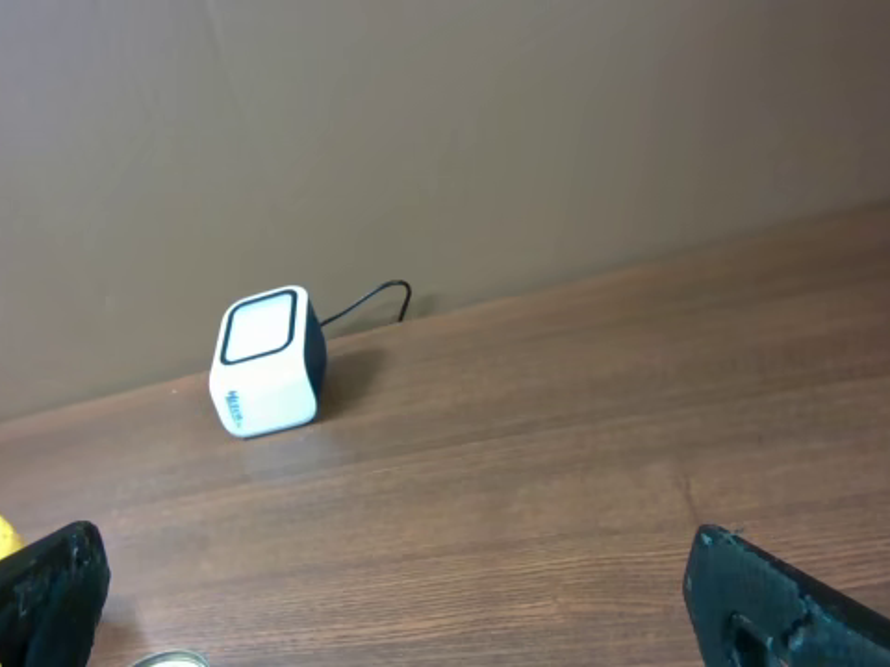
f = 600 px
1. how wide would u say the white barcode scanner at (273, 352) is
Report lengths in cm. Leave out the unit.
10.4
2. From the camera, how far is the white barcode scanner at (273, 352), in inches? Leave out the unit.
20.2
